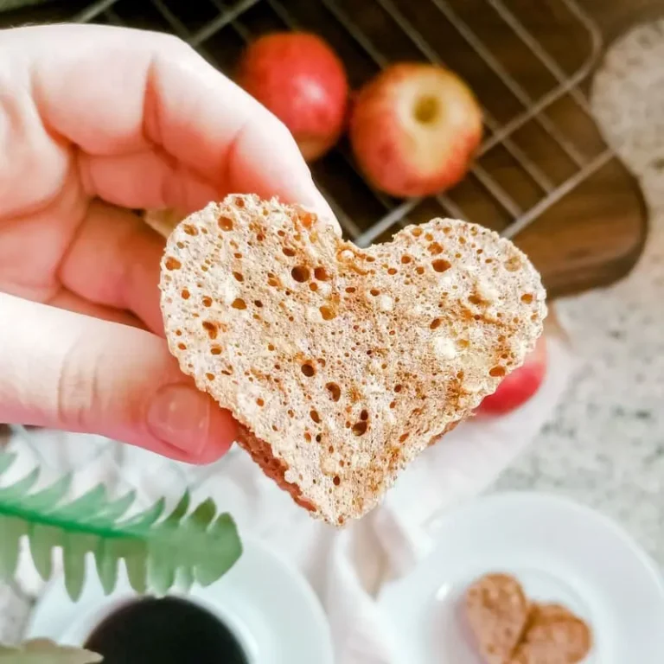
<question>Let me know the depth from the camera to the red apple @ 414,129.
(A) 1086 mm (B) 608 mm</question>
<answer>B</answer>
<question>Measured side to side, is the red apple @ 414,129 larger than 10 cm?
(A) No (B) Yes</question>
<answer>A</answer>
